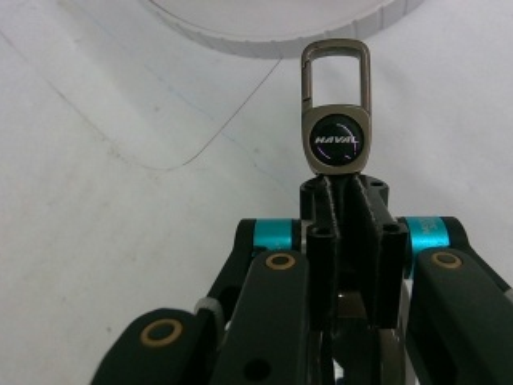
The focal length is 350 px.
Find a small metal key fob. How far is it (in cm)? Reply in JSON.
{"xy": [335, 124], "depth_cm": 9.6}
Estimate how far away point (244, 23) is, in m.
0.131
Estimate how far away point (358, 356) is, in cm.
8.8
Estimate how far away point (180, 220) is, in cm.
14.9
